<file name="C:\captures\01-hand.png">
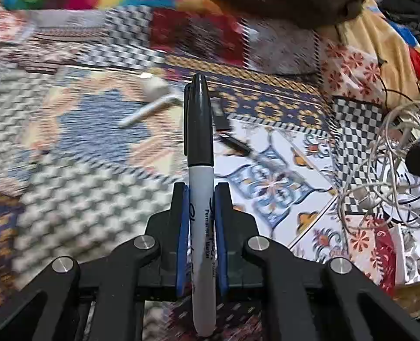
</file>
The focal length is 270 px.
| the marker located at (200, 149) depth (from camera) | 12.3 centimeters. |
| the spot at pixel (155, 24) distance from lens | 46.7 centimeters. |
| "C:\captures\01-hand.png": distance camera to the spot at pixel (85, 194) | 28.1 centimeters. |
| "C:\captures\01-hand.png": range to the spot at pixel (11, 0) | 44.9 centimeters. |
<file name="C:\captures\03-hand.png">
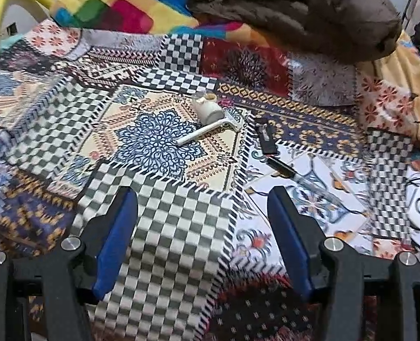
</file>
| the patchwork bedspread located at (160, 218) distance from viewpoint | 31.1 centimeters. |
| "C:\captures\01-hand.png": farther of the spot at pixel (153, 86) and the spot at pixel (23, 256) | The spot at pixel (153, 86). |
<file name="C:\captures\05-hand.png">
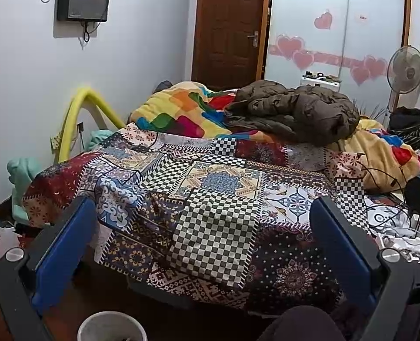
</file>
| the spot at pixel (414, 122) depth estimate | 131.9 centimeters. |
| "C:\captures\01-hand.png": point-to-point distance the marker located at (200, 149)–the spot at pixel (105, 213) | 19.6 centimeters. |
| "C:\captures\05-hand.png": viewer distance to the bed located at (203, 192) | 74.4 centimeters. |
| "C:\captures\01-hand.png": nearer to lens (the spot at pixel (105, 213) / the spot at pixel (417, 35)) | The spot at pixel (105, 213). |
